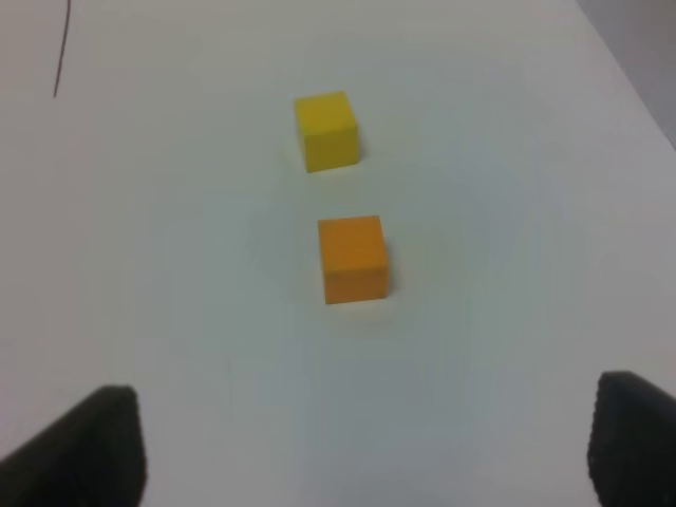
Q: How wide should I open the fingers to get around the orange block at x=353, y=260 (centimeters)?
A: Approximately 4.1 cm.
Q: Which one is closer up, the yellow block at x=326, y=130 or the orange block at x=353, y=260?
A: The orange block.
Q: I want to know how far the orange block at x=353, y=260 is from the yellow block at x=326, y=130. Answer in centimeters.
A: Approximately 11.7 cm.
